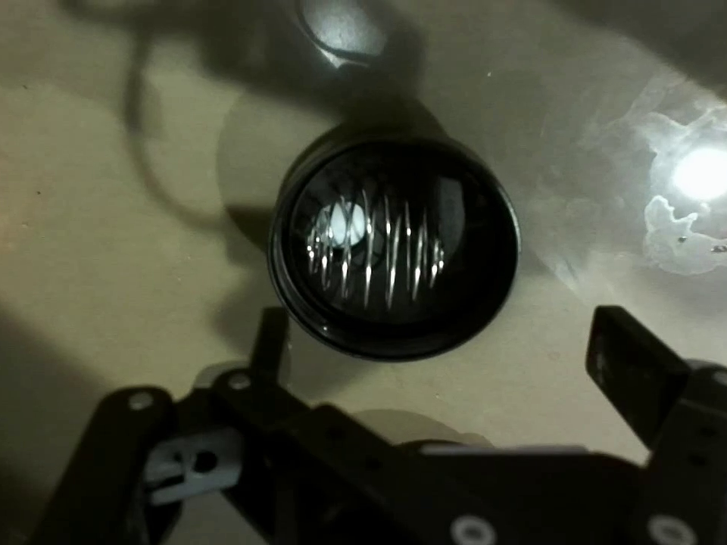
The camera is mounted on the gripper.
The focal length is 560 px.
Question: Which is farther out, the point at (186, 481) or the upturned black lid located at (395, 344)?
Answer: upturned black lid located at (395, 344)

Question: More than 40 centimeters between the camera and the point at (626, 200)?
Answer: no

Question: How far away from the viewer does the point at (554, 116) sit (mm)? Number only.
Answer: 229

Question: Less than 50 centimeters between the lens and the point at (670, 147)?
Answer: yes

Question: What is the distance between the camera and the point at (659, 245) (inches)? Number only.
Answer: 10.0

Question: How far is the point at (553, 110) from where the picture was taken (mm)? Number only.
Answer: 228

